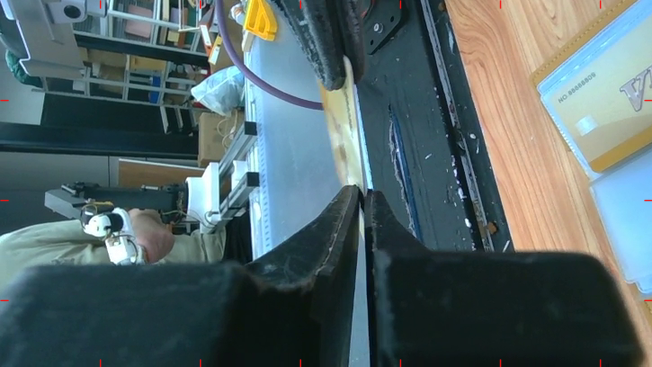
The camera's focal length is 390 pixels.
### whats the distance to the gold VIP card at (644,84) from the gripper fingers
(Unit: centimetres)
roughly 15.4 centimetres

